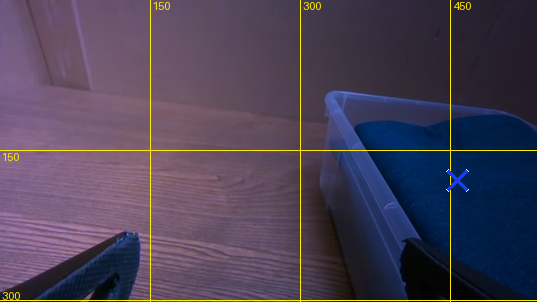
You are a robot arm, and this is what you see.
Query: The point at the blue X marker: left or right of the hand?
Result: right
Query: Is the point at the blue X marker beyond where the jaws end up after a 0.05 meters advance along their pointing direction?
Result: yes
